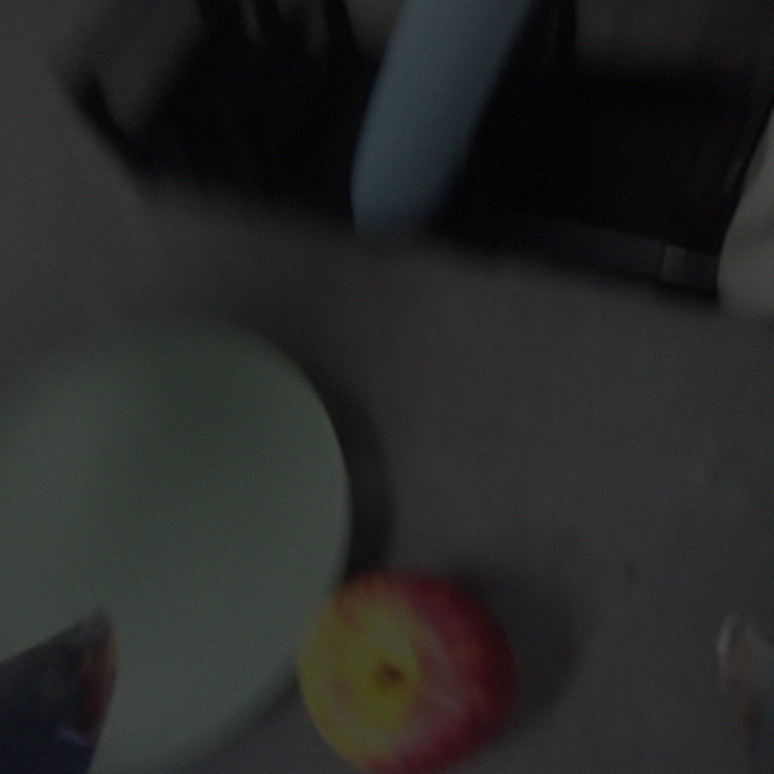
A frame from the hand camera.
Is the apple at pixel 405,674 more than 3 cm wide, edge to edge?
yes
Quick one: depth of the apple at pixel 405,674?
about 28.2 cm
